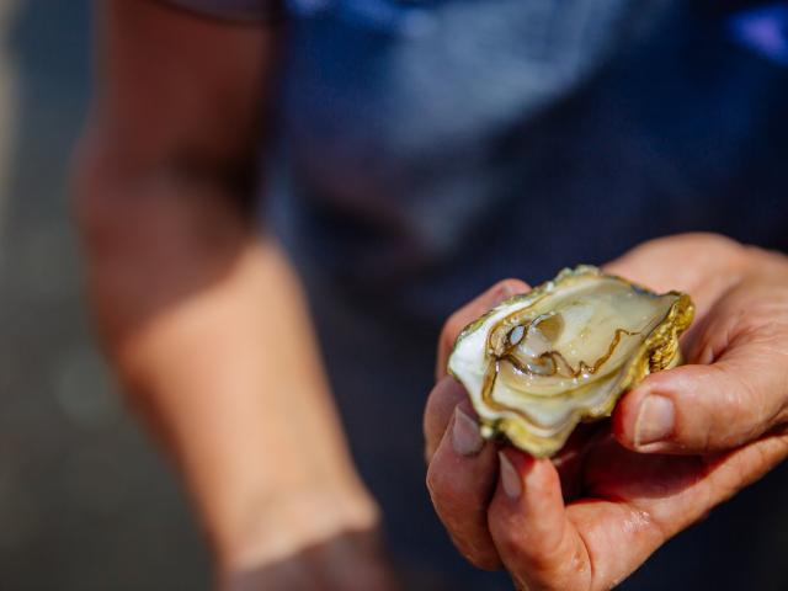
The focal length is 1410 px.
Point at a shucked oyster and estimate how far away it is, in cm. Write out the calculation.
Position in the image: (564, 355)
Endpoints: (470, 397), (687, 298)
Span in pixels = sqrt((687 - 470)^2 + (397 - 298)^2) = 239 px
Physical span: about 7.6 cm
Distance = focal length * physical span / span in pixels = 1410 * 7.6 / 239 = 44.8 cm
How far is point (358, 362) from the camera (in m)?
0.66
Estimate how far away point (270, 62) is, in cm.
58.7
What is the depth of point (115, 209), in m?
0.61
